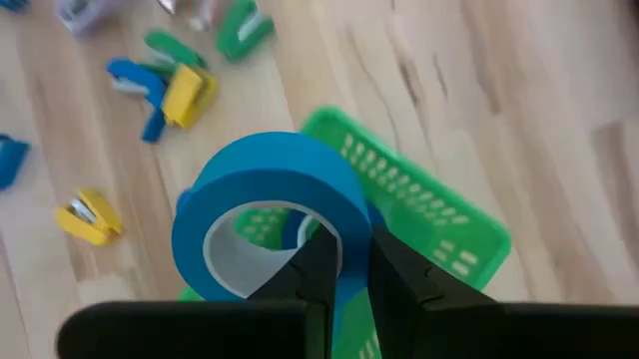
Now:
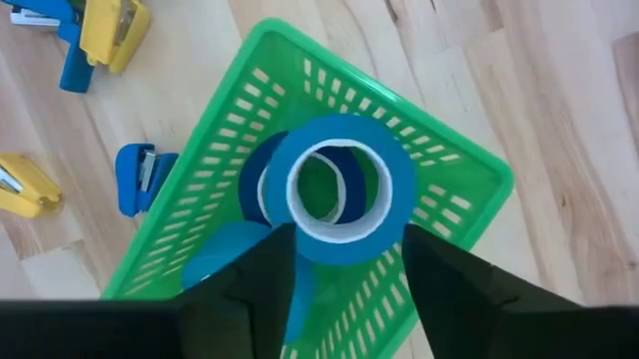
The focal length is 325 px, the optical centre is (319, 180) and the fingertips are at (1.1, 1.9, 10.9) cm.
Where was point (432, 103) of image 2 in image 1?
[442, 170]
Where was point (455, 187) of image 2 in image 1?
[463, 244]
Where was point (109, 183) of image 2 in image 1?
[164, 222]
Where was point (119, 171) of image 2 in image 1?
[178, 211]
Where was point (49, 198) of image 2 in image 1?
[114, 229]
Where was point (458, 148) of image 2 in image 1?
[465, 211]
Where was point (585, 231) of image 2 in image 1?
[577, 289]
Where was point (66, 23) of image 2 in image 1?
[153, 90]
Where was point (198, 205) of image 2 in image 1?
[253, 237]
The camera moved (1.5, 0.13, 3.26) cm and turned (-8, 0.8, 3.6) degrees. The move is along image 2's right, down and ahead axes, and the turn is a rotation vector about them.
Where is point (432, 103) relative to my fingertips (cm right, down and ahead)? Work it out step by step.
In image 1: (442, 170)
Lens distortion: small, but there's too little parallax to triangulate reliably
Depth by eye ≈ 17.2 cm
Right of the camera = (x − centre x) × depth / focal length = (432 − 319) × 17.2 / 325 = 6.0 cm
Down from the camera = (y − centre y) × depth / focal length = (103 − 180) × 17.2 / 325 = -4.1 cm
From the fingertips = (right, down, depth) − fingertips = (6.0, -4.1, 17.2) − (1.1, 1.9, 10.9) = (4.9, -6.0, 6.3) cm
Between the fingers? no
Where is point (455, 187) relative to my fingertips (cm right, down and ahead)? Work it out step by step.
In image 1: (463, 244)
Lens distortion: small
Without the rotation = (463, 244) rotated by (8, -0.8, -3.6) degrees = (458, 189)
Parallax in x = 458 − 455 = 3 px, too small to triangulate
Depth by eye ≈ 13.6 cm
Right of the camera = (x − centre x) × depth / focal length = (455 − 319) × 13.6 / 325 = 5.7 cm
Down from the camera = (y − centre y) × depth / focal length = (187 − 180) × 13.6 / 325 = 0.3 cm
From the fingertips = (right, down, depth) − fingertips = (5.7, 0.3, 13.6) − (1.1, 1.9, 10.9) = (4.6, -1.6, 2.7) cm
Between the fingers? no
